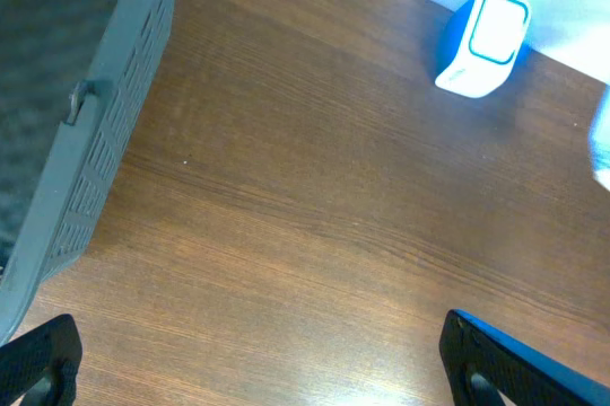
[INFO] fingertip-to-grey basket @ (7, 181) distance: 448 mm
